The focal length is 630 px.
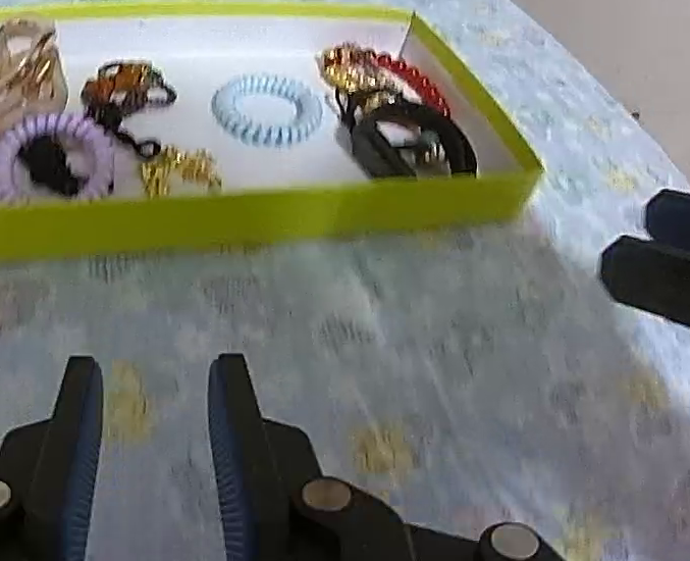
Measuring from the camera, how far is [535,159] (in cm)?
29.1

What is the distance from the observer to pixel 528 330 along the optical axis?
0.868 ft

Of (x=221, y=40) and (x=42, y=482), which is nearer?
(x=42, y=482)

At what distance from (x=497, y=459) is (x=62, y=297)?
0.559 feet

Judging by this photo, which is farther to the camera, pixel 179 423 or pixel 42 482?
pixel 179 423

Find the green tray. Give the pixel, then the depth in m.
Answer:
(223, 215), 0.229 m

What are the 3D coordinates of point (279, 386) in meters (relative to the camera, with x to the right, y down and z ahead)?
(-0.022, 0.036, 0.215)

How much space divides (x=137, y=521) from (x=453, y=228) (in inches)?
7.44

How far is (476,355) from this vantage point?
0.25m

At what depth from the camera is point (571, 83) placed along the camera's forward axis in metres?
0.43

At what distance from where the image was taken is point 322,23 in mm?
348

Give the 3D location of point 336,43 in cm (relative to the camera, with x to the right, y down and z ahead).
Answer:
(0.0, -14.0, 35.9)

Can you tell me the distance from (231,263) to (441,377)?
0.09 meters

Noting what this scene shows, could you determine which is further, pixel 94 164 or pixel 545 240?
pixel 545 240

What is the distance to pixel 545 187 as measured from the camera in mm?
337

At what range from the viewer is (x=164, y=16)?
309 millimetres

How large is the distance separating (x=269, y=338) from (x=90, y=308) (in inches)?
2.59

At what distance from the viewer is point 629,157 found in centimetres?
38.9
